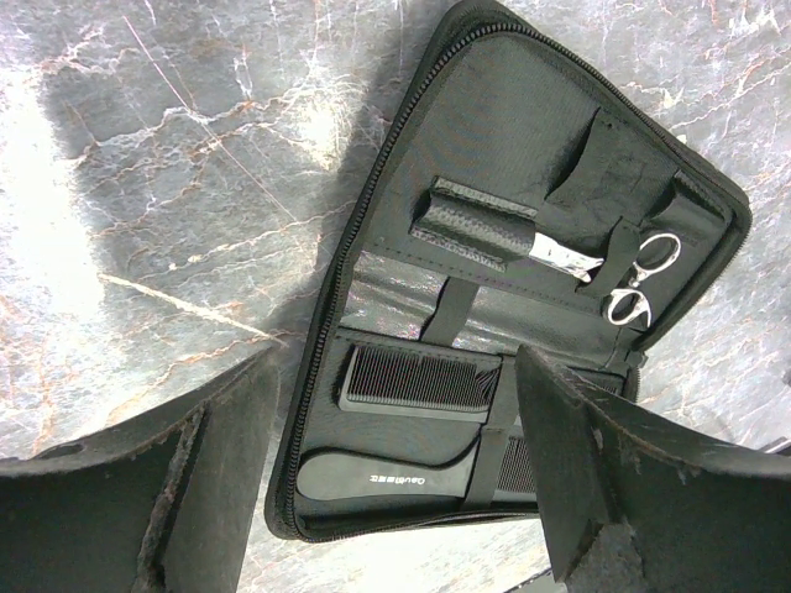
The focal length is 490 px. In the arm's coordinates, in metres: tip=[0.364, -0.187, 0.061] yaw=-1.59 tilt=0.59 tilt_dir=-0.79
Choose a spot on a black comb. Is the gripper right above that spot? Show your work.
Black comb: pixel (388, 382)
Going straight down, the gripper lands at: (351, 302)
Error right in the image ≈ 0.013 m
Error up in the image ≈ -0.039 m
Image right, in the arm's axes = (cos(yaw), sin(yaw)) = (cos(-1.59), sin(-1.59)) = (-0.019, -1.000)
Image up, in the arm's axes = (-sin(yaw), cos(yaw)) = (1.000, -0.019)
Move = error right × image right + error up × image up = 0.013 × (-0.019, -1.000) + (-0.039) × (1.000, -0.019) = (-0.039, -0.012) m
Target = tip + move = (0.364, -0.187) + (-0.039, -0.012) = (0.325, -0.199) m
Length of the move = √((-0.039)² + (-0.012)²) = 0.041 m
Lined up (within 0.02 m)? 0.041 ≥ 0.02, so no
